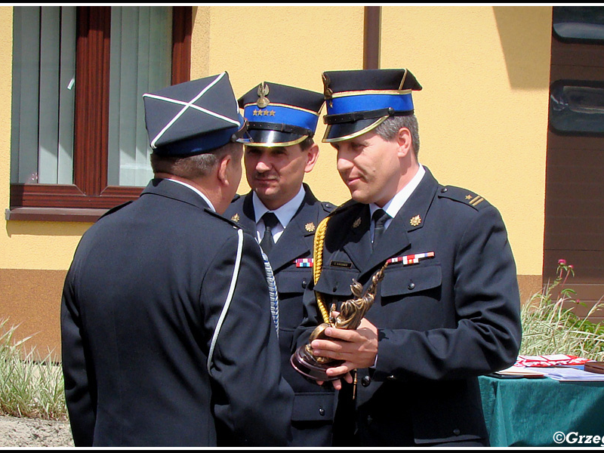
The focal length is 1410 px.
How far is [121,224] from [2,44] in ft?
21.1

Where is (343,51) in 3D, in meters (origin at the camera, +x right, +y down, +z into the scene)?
(0.30, -1.25, 10.08)

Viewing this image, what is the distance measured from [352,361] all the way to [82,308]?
754 mm

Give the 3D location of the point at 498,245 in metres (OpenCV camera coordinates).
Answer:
(0.57, 0.06, 4.10)

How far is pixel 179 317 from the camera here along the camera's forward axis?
136 inches

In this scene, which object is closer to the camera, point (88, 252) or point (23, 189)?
point (88, 252)

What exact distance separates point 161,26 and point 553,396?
535cm

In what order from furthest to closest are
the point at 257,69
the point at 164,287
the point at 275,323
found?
the point at 257,69 > the point at 275,323 > the point at 164,287

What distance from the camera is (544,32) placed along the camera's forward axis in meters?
10.4

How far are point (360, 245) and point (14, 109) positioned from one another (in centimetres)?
624

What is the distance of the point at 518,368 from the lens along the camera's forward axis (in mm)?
6547

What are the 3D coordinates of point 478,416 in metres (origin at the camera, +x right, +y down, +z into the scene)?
(0.52, 0.56, 4.19)

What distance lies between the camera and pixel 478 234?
13.4 feet

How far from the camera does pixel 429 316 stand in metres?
4.13

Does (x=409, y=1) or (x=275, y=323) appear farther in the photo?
(x=409, y=1)

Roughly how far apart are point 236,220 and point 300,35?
428 centimetres

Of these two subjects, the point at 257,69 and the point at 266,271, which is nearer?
the point at 266,271

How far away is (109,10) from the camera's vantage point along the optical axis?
10300 mm

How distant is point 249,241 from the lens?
144 inches

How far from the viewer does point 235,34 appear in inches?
390

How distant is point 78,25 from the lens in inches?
403

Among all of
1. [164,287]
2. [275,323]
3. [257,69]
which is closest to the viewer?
[164,287]

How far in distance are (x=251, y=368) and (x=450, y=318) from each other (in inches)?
36.1
